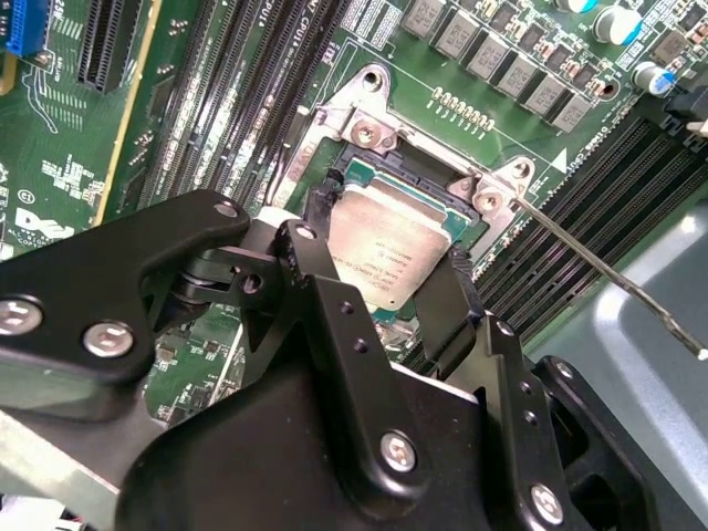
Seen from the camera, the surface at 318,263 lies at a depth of 10.3 centimeters.
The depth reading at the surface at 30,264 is 6.6 centimeters.
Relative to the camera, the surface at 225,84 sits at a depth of 12.4 centimeters.
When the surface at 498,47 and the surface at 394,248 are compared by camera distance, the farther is the surface at 394,248.
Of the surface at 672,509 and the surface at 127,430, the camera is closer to the surface at 127,430.
